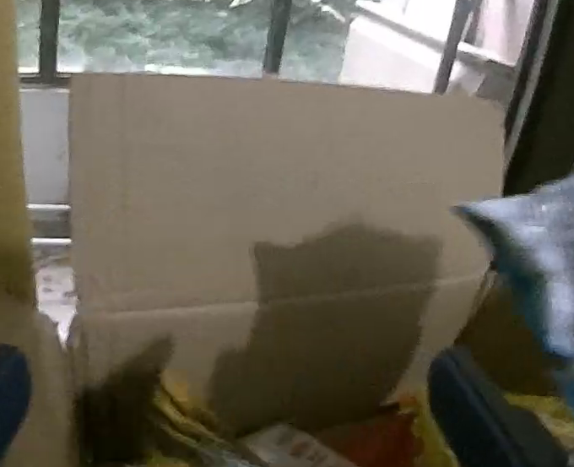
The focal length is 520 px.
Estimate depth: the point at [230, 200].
24.7 centimetres
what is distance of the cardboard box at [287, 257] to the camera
26.6 centimetres
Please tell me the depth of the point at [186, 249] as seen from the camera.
24.3 centimetres
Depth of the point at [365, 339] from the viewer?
30.2 centimetres
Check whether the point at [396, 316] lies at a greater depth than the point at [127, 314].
Yes
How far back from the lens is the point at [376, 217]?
28.1 centimetres
